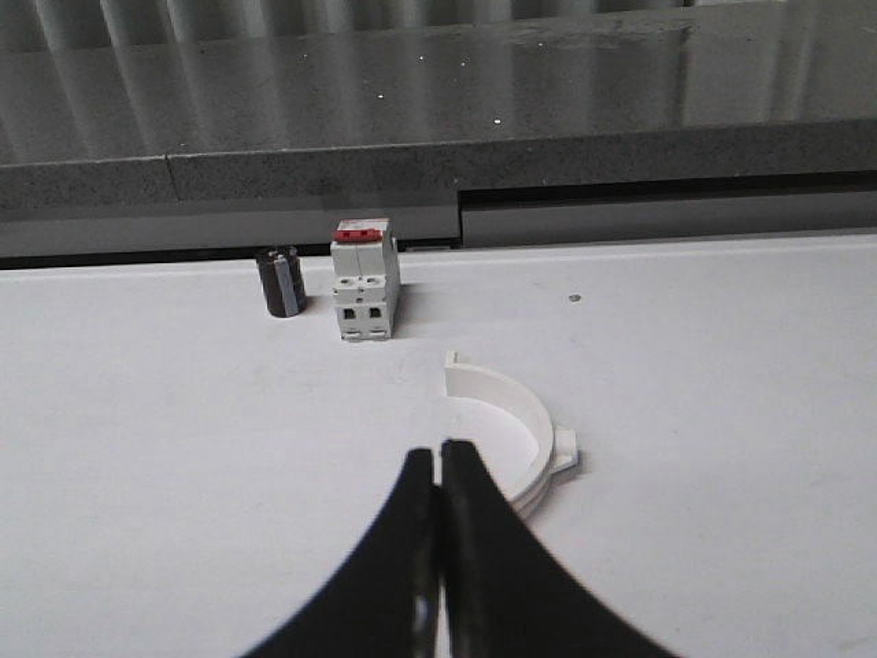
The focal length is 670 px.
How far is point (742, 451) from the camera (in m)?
0.351
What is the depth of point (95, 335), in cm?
50.4
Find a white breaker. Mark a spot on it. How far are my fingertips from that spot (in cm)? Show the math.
Where the fingertips would meet: pixel (451, 498), depth ≈ 11.7 cm
White breaker: pixel (363, 246), depth ≈ 44.7 cm
Ahead = object depth - fingertip depth = 44.7 - 11.7 = 33.0 cm
Right of the fingertips ≈ -5.0 cm
Down from the fingertips ≈ -7.6 cm
Straight-line distance = √(ahead² + right² + down²) = √(33.0² + (-5.0)² + (-7.6)²) = 34.2 cm
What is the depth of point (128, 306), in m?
0.538
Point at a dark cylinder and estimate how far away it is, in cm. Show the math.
Pixel: (278, 263)
Edges: (274, 246), (290, 316)
Size in pixels = √((290 - 274)² + (316 - 246)²) = 72 px
True size ≈ 5.2 cm
Distance = focal length · true size / size in pixels = 670 · 5.2 / 72 = 48.4 cm
